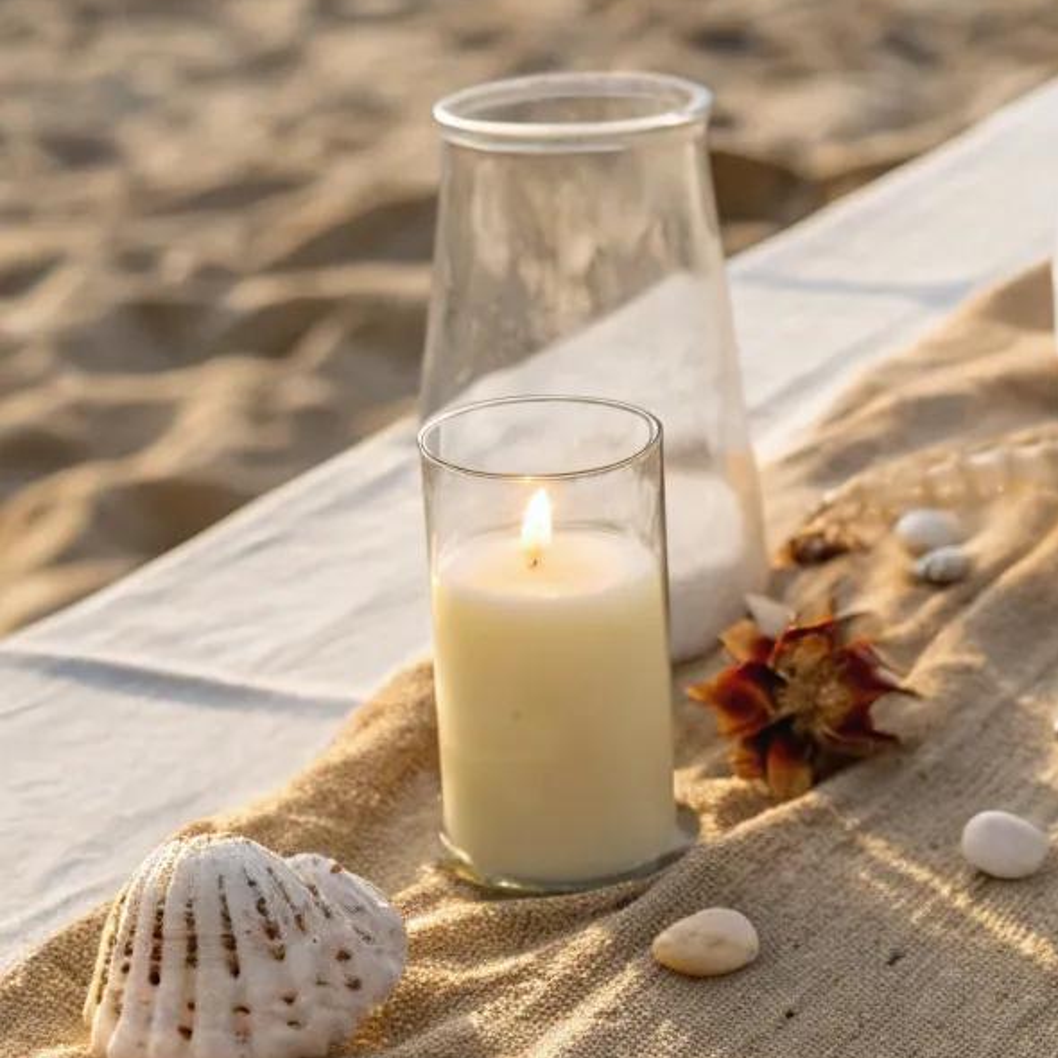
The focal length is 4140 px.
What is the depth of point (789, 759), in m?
1.034
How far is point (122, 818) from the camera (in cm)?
107.4
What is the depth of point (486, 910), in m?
0.983
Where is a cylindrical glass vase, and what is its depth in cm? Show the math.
Pixel: (603, 293)
Edge pixels: (510, 83), (736, 617)
Size in the image = √((736 - 510)² + (617 - 83)²) = 580 px
Real size ≈ 15.2 cm
Distance = focal length · real size / size in the image = 4140 · 15.2 / 580 = 108.5 cm
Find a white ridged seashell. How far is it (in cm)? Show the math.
Pixel: (237, 962)
Edge pixels: (86, 1006), (400, 915)
Size in the image = √((400 - 86)² + (1006 - 915)²) = 327 px
Real size ≈ 7.3 cm
Distance = focal length · real size / size in the image = 4140 · 7.3 / 327 = 92.4 cm
